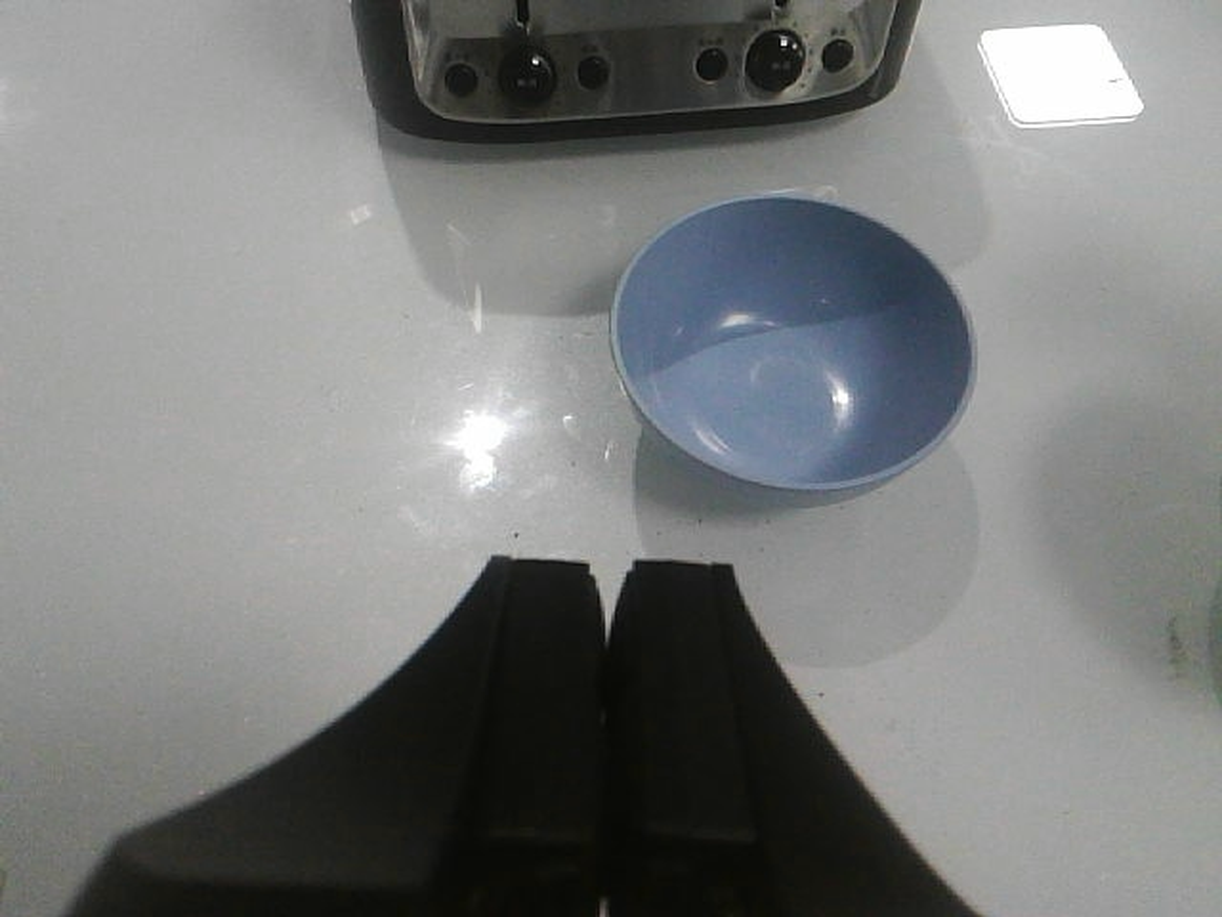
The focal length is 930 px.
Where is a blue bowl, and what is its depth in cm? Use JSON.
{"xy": [791, 342], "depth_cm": 40.6}
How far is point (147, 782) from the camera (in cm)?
31.7
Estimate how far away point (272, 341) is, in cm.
41.2
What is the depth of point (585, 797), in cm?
7.5
